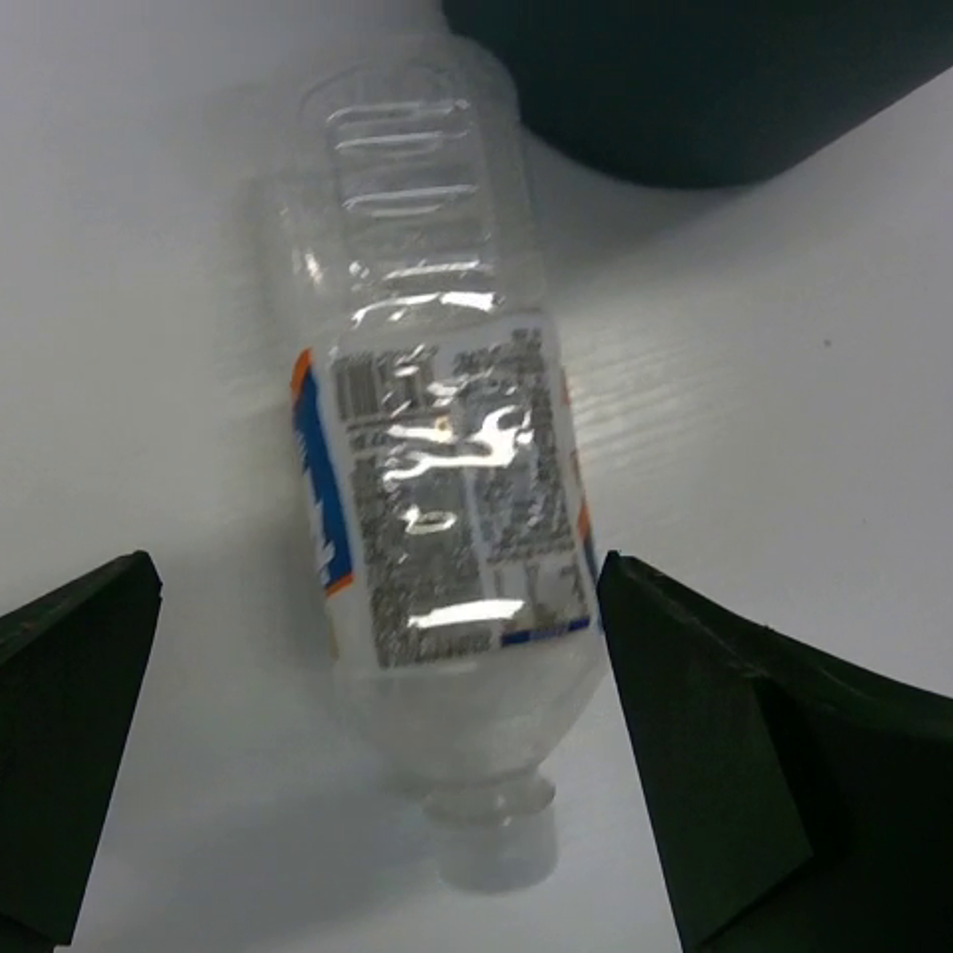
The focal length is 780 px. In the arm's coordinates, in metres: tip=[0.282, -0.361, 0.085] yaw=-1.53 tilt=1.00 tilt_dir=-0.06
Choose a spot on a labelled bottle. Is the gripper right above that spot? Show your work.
Labelled bottle: at (433, 499)
Spot straight below the gripper: (366, 574)
Error right in the picture: about 0.014 m
Error up in the picture: about 0.015 m
Picture right, in the arm's axes = (cos(yaw), sin(yaw)) = (cos(-1.53), sin(-1.53)) = (0.041, -0.999)
Picture up, in the arm's axes = (-sin(yaw), cos(yaw)) = (0.999, 0.041)
Move = error right * picture right + error up * picture up = 0.014 * (0.041, -0.999) + 0.015 * (0.999, 0.041) = (0.016, -0.013) m
New position = tip + move = (0.282, -0.361) + (0.016, -0.013) = (0.298, -0.374) m
Length of the move = sqrt(0.016^2 + (-0.013)^2) = 0.021 m
Lined up (within 0.02 m)? 0.021 >= 0.02, so no
